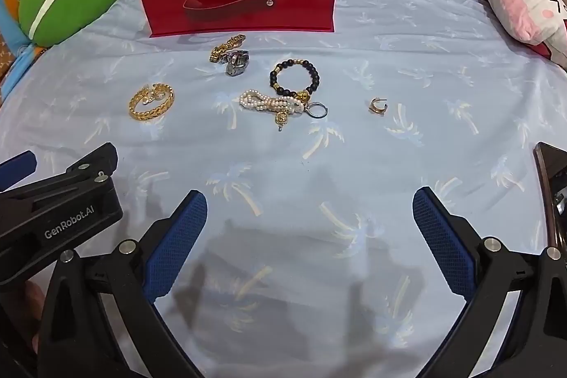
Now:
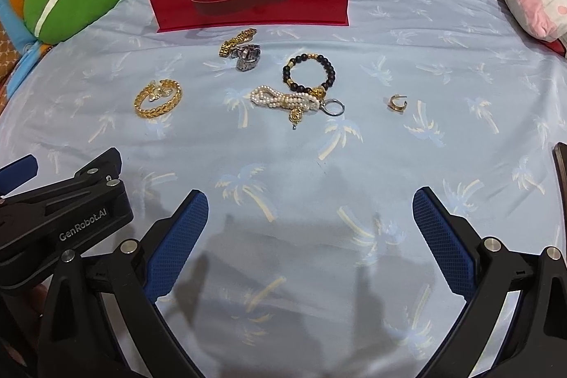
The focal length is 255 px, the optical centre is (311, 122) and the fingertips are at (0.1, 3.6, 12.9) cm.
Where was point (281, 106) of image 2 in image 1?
[268, 109]
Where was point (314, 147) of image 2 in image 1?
[298, 147]
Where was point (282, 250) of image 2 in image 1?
[268, 242]
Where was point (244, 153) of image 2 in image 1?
[232, 153]
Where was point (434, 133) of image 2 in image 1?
[413, 133]
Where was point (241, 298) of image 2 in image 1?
[230, 287]
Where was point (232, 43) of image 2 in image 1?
[222, 49]
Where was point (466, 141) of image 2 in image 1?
[445, 141]
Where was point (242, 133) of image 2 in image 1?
[231, 135]
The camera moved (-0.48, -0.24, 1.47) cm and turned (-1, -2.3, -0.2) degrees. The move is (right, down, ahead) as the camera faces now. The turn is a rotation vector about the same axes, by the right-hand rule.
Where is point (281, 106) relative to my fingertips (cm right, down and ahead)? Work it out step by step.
Match in image 1: (268, 109)
Lens distortion: small
Without the rotation = (268, 109) rotated by (1, 2.3, 0.2) degrees = (278, 104)
Shift in x = 278 − 281 = -3 px, too small to triangulate
Depth ≈ 24.1 cm
Right of the camera = (x − centre x) × depth ÷ focal length = (281 − 311) × 24.1 ÷ 255 = -2.8 cm
Down from the camera = (y − centre y) × depth ÷ focal length = (106 − 122) × 24.1 ÷ 255 = -1.5 cm
From the fingertips = (right, down, depth) − fingertips = (-2.8, -1.5, 24.1) − (0.1, 3.6, 12.9) = (-2.9, -5.1, 11.2) cm
Would closing now pinch that exact spot? no
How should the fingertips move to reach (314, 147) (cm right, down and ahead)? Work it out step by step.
Match in image 1: (298, 147)
Lens distortion: small
Without the rotation = (298, 147) rotated by (1, 2.3, 0.2) degrees = (308, 142)
Shift in x = 308 − 314 = -6 px, too small to triangulate
Depth ≈ 21.2 cm
Right of the camera = (x − centre x) × depth ÷ focal length = (314 − 311) × 21.2 ÷ 255 = 0.2 cm
Down from the camera = (y − centre y) × depth ÷ focal length = (147 − 122) × 21.2 ÷ 255 = 2.1 cm
From the fingertips = (right, down, depth) − fingertips = (0.2, 2.1, 21.2) − (0.1, 3.6, 12.9) = (0.1, -1.5, 8.3) cm
Would closing now pinch that exact spot? no
